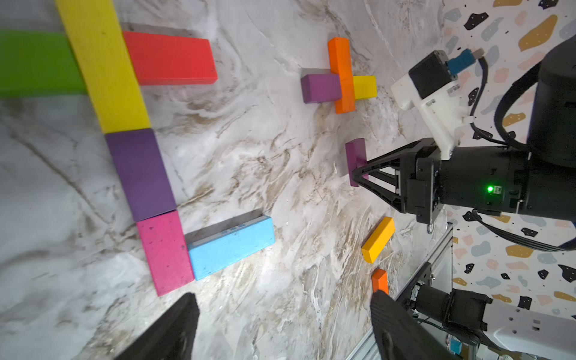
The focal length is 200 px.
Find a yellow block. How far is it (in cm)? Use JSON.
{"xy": [88, 16], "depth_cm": 12.7}
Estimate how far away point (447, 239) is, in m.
0.641
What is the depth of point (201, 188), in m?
0.187
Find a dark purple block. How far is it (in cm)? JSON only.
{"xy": [133, 146], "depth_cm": 14.4}
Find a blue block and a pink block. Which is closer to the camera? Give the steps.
Blue block: at (225, 248), depth ≈ 19.0 cm
Pink block: at (160, 229), depth ≈ 15.6 cm
Compare the depths: 15.6 < 19.0
Closer to the camera: pink block
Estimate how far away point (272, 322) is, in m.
0.246
